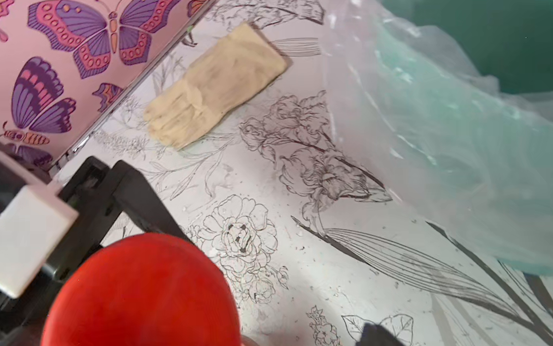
How far does the camera sit from the spot at pixel (493, 258) in cm?
39.1 cm
Give an estimate of the distance between the spot at pixel (64, 301) and the spot at pixel (532, 135). Measure in cm.
19.5 cm
What depth does the camera see the spot at pixel (180, 169) at in cm?
51.9 cm
Along the viewing direction, how far away is the spot at pixel (290, 101) in cm?
51.2 cm
Tell me the distance between the spot at pixel (180, 169) and the spot at pixel (273, 4). Measure in cm.
31.4 cm
Tell me the distance from the viewpoint to the spot at pixel (356, 116). Measure in cm.
21.3 cm
